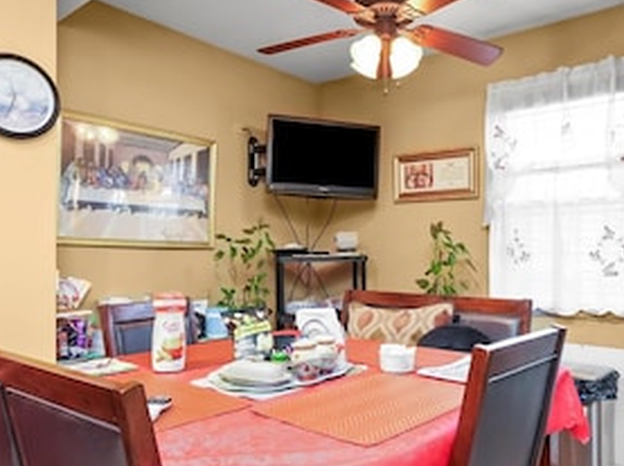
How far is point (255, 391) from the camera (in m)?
1.502
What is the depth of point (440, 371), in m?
1.742
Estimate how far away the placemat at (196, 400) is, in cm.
139.0
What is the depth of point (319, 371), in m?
1.688
